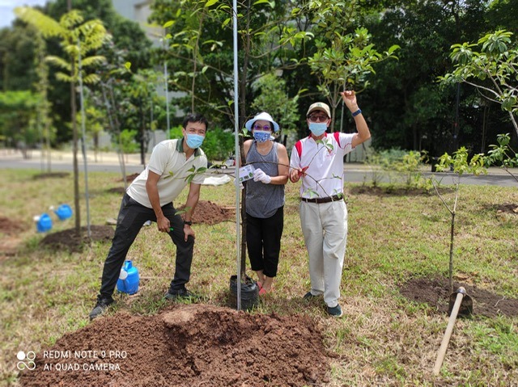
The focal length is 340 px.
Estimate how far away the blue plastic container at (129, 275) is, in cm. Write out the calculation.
Endpoints: (128, 259), (128, 294)
Physical span ~ 31.4 cm
Span in pixels = 294 - 259 = 35 px
Depth = focal length * physical span / span in pixels = 340 * 31.4 / 35 = 305.0 cm
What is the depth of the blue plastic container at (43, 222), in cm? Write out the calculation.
Endpoints: (43, 213), (43, 232)
Physical span ~ 32.0 cm
Span in pixels = 232 - 213 = 19 px
Depth = focal length * physical span / span in pixels = 340 * 32.0 / 19 = 572.6 cm
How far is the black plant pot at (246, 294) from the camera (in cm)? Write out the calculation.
Endpoints: (246, 276), (246, 310)
Physical span ~ 25.7 cm
Span in pixels = 310 - 276 = 34 px
Depth = focal length * physical span / span in pixels = 340 * 25.7 / 34 = 257.0 cm
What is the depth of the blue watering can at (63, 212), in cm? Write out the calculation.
Endpoints: (57, 216), (71, 207)
Physical span ~ 30.2 cm
Span in pixels = sqrt((71 - 57)**2 + (216 - 207)**2) = 17 px
Depth = focal length * physical span / span in pixels = 340 * 30.2 / 17 = 604.0 cm
